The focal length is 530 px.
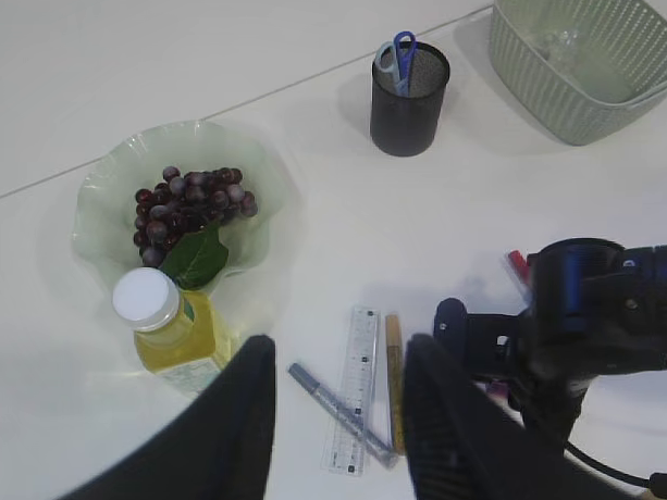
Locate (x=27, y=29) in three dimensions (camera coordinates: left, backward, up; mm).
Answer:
(437, -758, 315)

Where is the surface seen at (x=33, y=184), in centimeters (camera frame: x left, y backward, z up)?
(36.1, -64.3, 7.9)

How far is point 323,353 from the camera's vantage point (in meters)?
0.540

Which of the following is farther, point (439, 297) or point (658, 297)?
point (439, 297)

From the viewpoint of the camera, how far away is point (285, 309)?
0.562 m

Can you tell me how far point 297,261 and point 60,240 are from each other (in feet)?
0.893

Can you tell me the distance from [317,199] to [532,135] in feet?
0.888

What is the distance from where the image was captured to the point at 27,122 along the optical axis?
684 mm

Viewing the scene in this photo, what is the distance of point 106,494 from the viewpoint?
0.065 metres

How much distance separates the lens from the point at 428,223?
59.7cm

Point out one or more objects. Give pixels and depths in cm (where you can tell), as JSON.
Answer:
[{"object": "green plate", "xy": [101, 205], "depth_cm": 58.1}, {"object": "black mesh pen holder", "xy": [408, 86]}, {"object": "green basket", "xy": [580, 65], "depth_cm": 67.2}, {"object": "yellow bottle", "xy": [165, 330], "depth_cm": 37.5}]

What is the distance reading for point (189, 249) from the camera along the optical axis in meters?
0.512

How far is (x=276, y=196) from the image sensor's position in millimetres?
573

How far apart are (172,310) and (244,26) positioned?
518mm

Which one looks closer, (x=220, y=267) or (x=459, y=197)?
(x=220, y=267)

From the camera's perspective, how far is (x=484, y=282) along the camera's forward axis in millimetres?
565

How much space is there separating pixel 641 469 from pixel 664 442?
33 mm

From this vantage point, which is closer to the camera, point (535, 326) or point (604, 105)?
point (535, 326)
